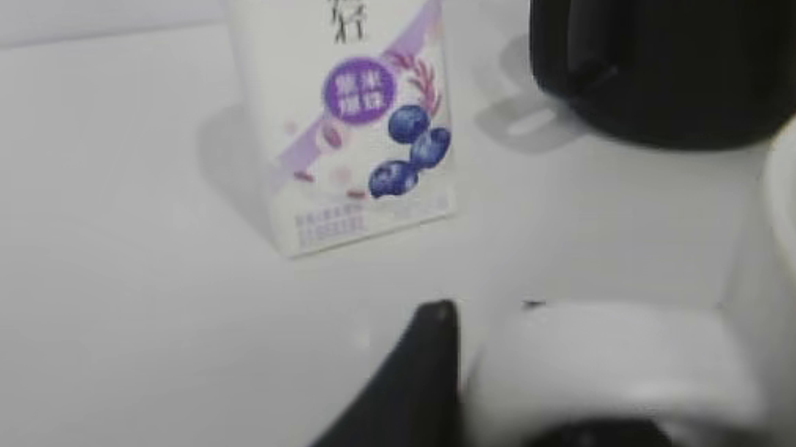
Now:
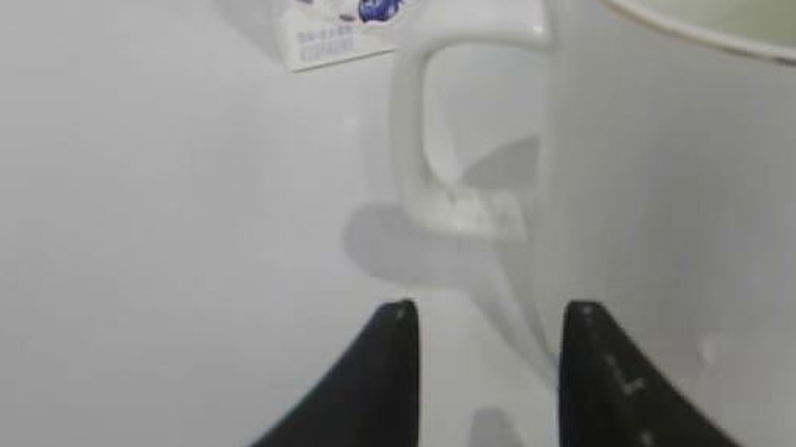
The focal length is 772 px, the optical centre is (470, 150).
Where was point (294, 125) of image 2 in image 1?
[291, 341]
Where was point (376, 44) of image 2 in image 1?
[391, 221]
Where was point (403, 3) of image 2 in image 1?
[423, 173]
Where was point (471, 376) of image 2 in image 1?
out of view
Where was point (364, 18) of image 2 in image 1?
[376, 193]
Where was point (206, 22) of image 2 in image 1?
[186, 187]
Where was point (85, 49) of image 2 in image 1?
[38, 228]
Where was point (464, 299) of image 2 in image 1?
out of view
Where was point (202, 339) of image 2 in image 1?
out of view
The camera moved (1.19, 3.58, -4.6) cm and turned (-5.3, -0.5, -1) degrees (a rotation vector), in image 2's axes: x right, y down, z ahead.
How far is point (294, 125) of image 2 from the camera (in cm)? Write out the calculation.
In image 1: (291, 341)
Lens distortion: small
With the camera's turn undone = (291, 341) rotated by (5.3, 0.5, 1) degrees = (299, 263)
Shift in y = 263 - 125 = 138 px
Pixels from centre = 263 - 150 = 113 px
Depth = (focal length * move down - pixels from centre * move ahead) / shift = (772 * 3.58 - 113 * (-4.6)) / 138 = (2763.76 - (-519.8)) / 138 = 3283.56 / 138 = 23.8 cm
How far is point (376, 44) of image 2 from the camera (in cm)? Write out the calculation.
In image 1: (391, 221)
Lens distortion: small
With the camera's turn undone = (391, 221) rotated by (5.3, 0.5, 1) degrees = (398, 148)
Shift in y = 148 - 44 = 104 px
Pixels from centre = 148 - 150 = -2 px
Depth = (focal length * move down - pixels from centre * move ahead) / shift = (772 * 3.58 - (-2) * (-4.6)) / 104 = (2763.76 - 9.2) / 104 = 2754.56 / 104 = 26.5 cm
